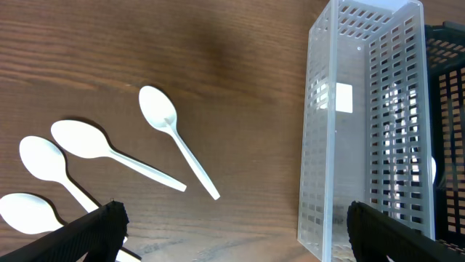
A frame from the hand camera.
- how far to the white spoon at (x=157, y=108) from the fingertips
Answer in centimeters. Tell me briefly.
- Close to 24.0 cm.
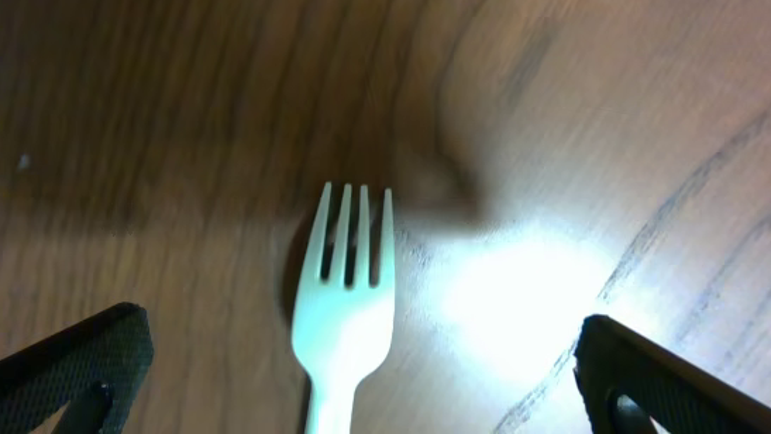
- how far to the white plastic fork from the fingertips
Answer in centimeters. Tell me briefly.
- Close to 2.0 cm.
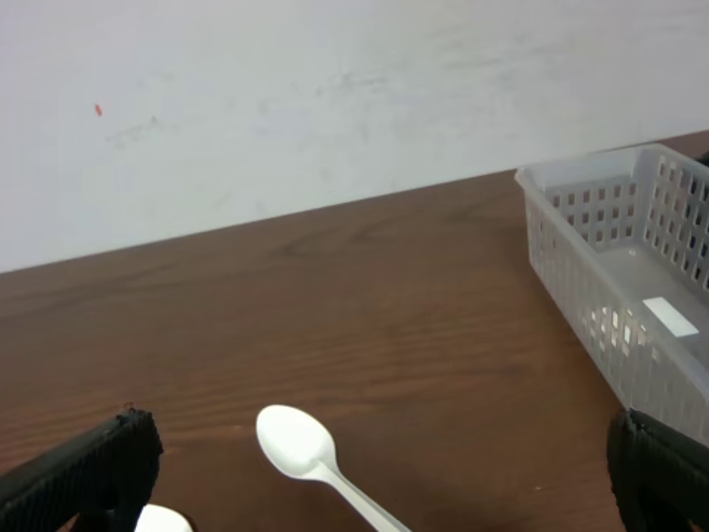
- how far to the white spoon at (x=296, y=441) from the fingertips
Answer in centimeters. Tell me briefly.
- Close to 22.3 cm.
